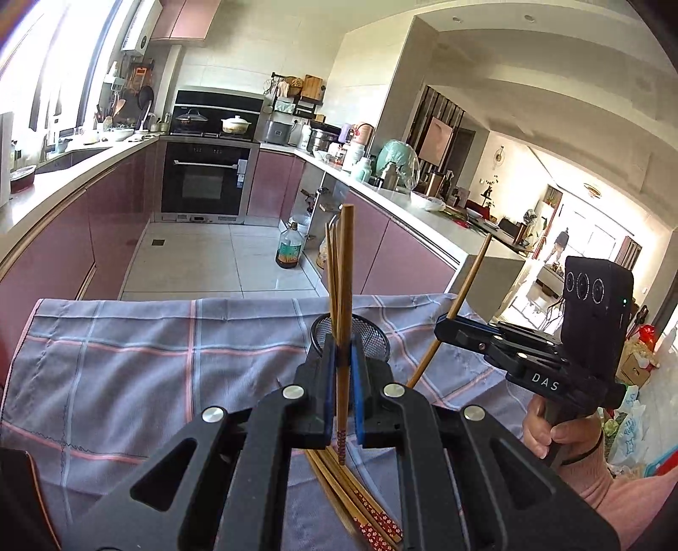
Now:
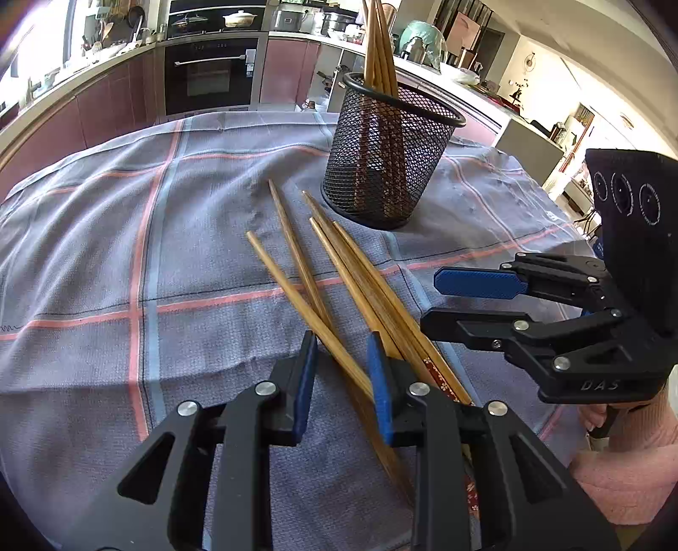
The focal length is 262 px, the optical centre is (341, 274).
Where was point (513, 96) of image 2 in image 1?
[484, 195]
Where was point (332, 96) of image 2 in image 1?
[314, 217]
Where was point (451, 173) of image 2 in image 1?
[395, 351]
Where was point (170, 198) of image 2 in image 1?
[201, 393]
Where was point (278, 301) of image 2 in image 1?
hidden
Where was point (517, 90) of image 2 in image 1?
[487, 188]
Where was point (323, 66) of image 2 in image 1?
[307, 184]
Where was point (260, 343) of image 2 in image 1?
hidden
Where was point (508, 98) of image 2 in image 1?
[478, 199]
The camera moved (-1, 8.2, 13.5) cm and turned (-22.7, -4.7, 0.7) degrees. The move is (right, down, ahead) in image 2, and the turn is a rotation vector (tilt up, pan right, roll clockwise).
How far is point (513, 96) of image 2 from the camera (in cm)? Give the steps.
Match in image 1: (484, 195)
Lens distortion: too large to triangulate
Estimated depth ≈ 301.5 cm
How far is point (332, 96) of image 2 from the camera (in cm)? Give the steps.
Match in image 1: (314, 217)
Lens distortion: too large to triangulate
Estimated depth ≈ 145.5 cm
